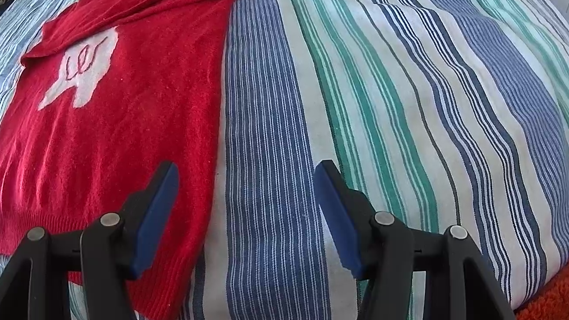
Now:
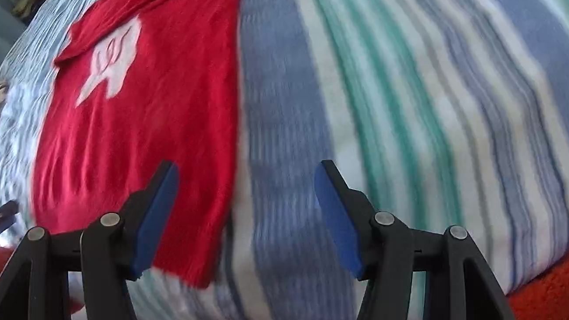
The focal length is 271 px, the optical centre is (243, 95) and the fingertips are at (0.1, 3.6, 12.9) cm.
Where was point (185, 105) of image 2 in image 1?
[160, 128]
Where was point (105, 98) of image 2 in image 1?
[71, 106]
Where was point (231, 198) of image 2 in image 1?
[205, 235]
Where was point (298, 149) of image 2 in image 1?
[280, 191]
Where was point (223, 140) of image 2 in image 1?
[200, 173]
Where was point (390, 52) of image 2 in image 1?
[380, 101]
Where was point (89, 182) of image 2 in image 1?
[44, 195]
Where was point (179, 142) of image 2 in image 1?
[150, 168]
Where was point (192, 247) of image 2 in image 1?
[157, 283]
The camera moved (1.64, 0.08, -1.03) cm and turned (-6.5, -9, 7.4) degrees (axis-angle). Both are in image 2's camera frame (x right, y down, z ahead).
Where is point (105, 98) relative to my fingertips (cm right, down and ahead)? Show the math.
Match in image 1: (71, 106)
Lens distortion: too large to triangulate
Estimated depth: about 25.7 cm
Right of the camera: about -14.5 cm
Down from the camera: about 0.3 cm
From the fingertips = (right, down, depth) - fingertips = (-14.5, 0.3, 25.7) - (0.1, 3.6, 12.9) = (-14.6, -3.3, 12.8) cm
Is that point where the fingertips would close? no
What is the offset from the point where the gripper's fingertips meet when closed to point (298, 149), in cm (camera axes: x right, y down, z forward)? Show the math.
Match in image 1: (280, 191)
Lens distortion: small
Corrected for the turn = (280, 191) rotated by (6.5, 9, -7.4) degrees = (333, 152)
Parallax in x = 333 - 298 = 35 px
Pixels from centre = 333 - 243 = 90 px
Depth = (focal length * move right - pixels from centre * move ahead) / parallax = (271 * 1.64 - 90 * (-1.03)) / 35 = (444.44 - (-92.7)) / 35 = 537.14 / 35 = 15.3 cm
Right of the camera = (x - centre x) * depth / focal length = (298 - 243) * 15.3 / 271 = 3.1 cm
Down from the camera = (y - centre y) * depth / focal length = (149 - 95) * 15.3 / 271 = 3.0 cm
From the fingertips = (right, down, depth) - fingertips = (3.1, 3.0, 15.3) - (0.1, 3.6, 12.9) = (3.0, -0.6, 2.4) cm
Is that point where the fingertips would close? no
